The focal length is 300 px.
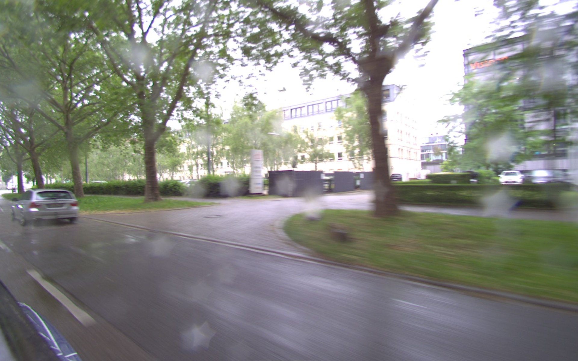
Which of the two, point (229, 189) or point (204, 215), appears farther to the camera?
point (229, 189)

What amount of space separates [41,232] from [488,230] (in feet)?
40.1

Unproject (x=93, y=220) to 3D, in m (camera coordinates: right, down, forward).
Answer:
(-8.24, 1.69, 12.93)

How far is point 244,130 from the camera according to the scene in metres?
38.0

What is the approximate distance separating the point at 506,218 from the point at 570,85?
918 centimetres

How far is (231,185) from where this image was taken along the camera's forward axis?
2185cm

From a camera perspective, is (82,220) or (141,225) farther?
(82,220)

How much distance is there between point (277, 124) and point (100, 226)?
34358mm

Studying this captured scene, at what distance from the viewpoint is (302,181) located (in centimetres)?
2208

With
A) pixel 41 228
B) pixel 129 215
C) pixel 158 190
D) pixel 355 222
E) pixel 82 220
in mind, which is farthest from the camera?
pixel 158 190

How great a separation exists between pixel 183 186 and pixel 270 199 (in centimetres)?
1230

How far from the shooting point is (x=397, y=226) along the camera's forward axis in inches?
295

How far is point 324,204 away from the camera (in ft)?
44.8

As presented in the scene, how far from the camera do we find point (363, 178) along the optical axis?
1194 inches

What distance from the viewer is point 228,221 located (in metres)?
10.4

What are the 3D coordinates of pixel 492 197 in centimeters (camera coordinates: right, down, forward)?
(792, 66, 1145)

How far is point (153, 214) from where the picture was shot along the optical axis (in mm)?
13984

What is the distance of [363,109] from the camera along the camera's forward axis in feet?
29.5

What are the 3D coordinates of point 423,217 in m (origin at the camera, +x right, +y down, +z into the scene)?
(3.75, 1.00, 8.11)

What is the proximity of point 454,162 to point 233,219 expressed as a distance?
124ft

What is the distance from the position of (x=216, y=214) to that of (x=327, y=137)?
45.0 meters

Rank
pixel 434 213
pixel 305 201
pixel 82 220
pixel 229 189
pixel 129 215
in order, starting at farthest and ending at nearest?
pixel 229 189, pixel 305 201, pixel 129 215, pixel 82 220, pixel 434 213

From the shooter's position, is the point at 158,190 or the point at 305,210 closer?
the point at 305,210
